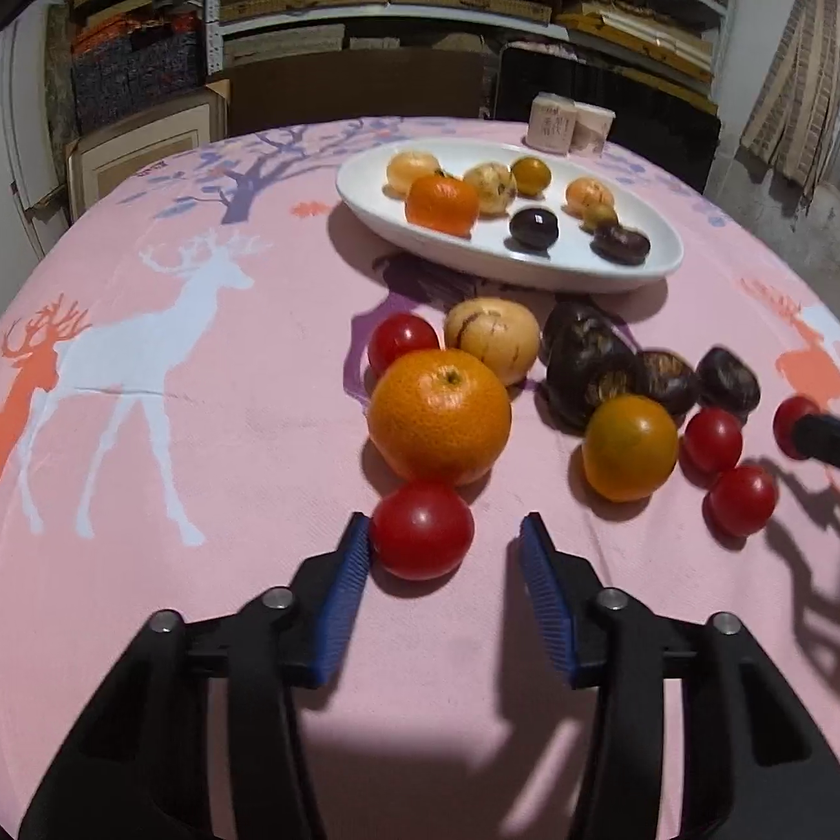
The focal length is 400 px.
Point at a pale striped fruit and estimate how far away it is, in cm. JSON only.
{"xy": [492, 338], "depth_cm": 14.6}
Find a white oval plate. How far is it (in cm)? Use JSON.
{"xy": [581, 268], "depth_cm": 17.4}
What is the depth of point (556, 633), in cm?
7.8
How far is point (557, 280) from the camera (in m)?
0.186
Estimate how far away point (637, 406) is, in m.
0.128
